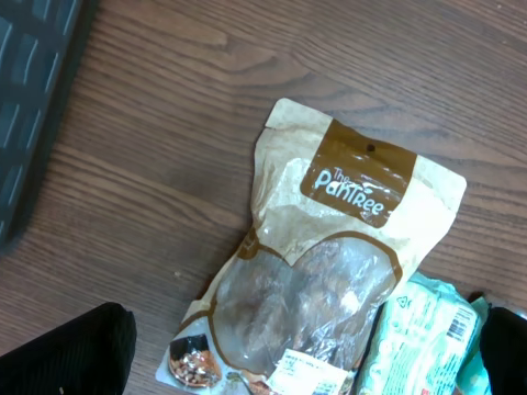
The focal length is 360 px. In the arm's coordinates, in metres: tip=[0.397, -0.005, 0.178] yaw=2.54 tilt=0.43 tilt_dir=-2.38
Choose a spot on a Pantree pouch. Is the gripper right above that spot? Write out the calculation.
Pantree pouch: pixel (357, 201)
Spot straight below the gripper: (280, 240)
Error right in the image ≈ 0.053 m
Error up in the image ≈ 0.027 m
Image right, in the arm's axes = (cos(yaw), sin(yaw)) = (cos(2.54), sin(2.54)) = (-0.824, 0.566)
Image up, in the arm's axes = (-sin(yaw), cos(yaw)) = (-0.566, -0.824)
Move = error right · image right + error up · image up = 0.053 · (-0.824, 0.566) + 0.027 · (-0.566, -0.824) = (-0.059, 0.008) m
Goal = tip + move = (0.397, -0.005) + (-0.059, 0.008) = (0.338, 0.003) m
Length of the move = √((-0.059)² + 0.008²) = 0.060 m
Lined up (within 0.02 m)? 0.060 ≥ 0.02, so no
